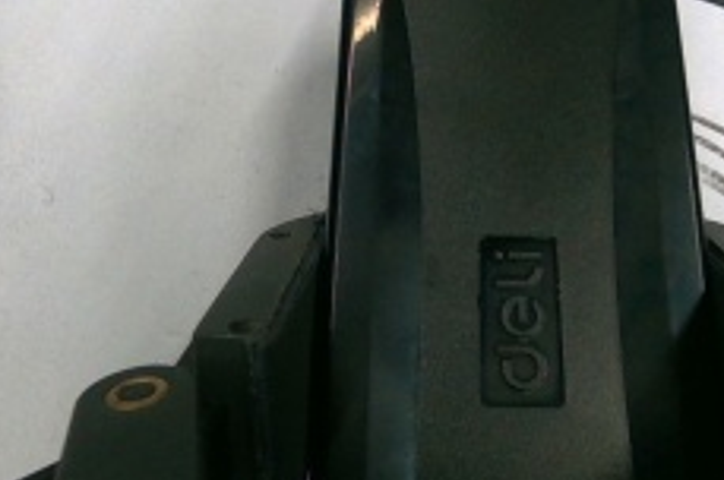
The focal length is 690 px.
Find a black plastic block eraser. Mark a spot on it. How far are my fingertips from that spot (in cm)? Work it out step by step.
Where the fingertips would meet: pixel (501, 270), depth: about 11.4 cm
Black plastic block eraser: pixel (507, 257), depth: about 7.9 cm
Ahead = object depth - fingertip depth = 7.9 - 11.4 = -3.5 cm
Right of the fingertips: about -0.2 cm
Down from the fingertips: about -0.4 cm
Total distance = sqrt(ahead^2 + right^2 + down^2) = sqrt((-3.5)^2 + (-0.2)^2 + (-0.4)^2) = 3.5 cm
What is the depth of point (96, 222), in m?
0.125
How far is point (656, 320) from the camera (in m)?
0.077
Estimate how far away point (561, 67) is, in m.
0.086
